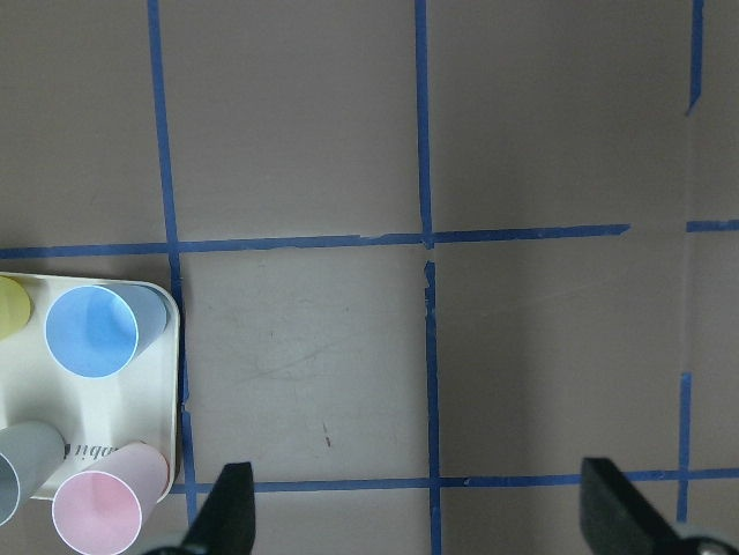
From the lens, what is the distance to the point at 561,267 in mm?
497

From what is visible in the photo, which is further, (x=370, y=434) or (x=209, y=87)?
(x=370, y=434)

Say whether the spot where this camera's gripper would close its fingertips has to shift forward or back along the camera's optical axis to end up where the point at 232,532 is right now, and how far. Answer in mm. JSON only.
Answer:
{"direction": "back", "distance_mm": 35}

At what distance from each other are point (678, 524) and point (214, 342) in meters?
0.486

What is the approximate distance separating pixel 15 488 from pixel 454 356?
41.0cm

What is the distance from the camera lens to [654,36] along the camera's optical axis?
47.2 cm

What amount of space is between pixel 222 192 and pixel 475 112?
0.242 m

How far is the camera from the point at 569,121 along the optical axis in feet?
1.581

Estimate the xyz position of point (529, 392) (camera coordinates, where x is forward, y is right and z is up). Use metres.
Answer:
(0.512, 0.150, -0.108)

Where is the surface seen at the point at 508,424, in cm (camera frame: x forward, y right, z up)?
(51.6, 13.1, -14.0)

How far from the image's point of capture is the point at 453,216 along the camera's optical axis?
1.621ft

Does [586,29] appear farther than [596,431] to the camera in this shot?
No

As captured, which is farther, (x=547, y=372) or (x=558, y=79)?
(x=547, y=372)

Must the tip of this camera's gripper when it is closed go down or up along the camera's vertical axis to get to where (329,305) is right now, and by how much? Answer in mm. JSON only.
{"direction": "up", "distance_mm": 33}

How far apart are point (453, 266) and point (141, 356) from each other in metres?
0.308

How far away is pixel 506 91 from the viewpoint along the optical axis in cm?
48.0

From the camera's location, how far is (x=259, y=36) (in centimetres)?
47.9

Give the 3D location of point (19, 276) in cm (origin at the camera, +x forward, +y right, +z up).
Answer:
(50.2, -33.2, 0.3)

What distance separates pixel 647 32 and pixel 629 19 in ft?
0.065

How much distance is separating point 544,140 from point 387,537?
409 millimetres

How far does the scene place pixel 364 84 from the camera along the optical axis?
482mm

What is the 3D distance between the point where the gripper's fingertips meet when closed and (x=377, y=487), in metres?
0.393

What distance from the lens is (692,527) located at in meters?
0.522

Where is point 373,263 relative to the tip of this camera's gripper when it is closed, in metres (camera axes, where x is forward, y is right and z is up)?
(0.340, -0.012, 0.073)

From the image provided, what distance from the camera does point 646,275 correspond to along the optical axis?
1.629 feet
